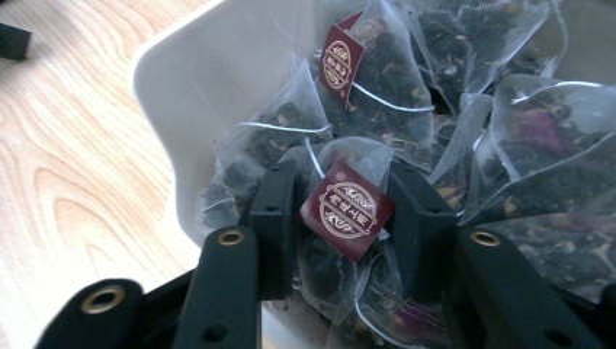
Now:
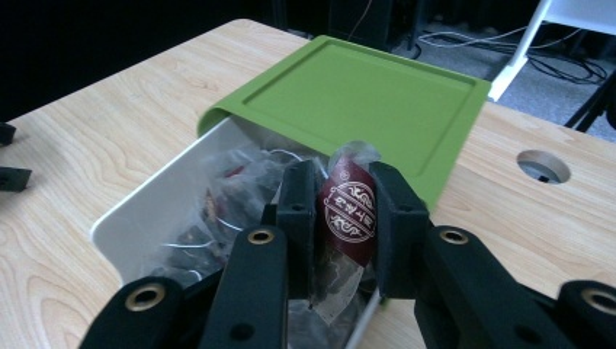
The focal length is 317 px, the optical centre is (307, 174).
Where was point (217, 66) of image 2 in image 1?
out of view
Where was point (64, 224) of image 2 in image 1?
[79, 108]
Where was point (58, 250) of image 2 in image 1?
[73, 140]
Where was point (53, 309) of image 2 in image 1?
[70, 212]
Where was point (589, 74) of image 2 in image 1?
out of view
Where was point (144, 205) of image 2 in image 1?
[222, 42]
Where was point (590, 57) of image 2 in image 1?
out of view
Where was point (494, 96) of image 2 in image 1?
hidden
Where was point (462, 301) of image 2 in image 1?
on the gripper
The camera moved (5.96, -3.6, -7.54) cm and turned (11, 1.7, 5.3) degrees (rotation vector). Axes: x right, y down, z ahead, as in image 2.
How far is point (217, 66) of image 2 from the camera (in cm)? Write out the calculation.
Match in image 1: out of view, so can't triangulate
Depth by eye ~ 48.6 cm
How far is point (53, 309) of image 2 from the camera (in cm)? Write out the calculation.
Match in image 1: (70, 212)
Lens distortion: small
Without the rotation = (70, 212) rotated by (-11, -1.7, -5.3) degrees = (50, 302)
Disparity in y = 302 - 309 = -7 px, too small to triangulate
Depth by eye ~ 24.0 cm
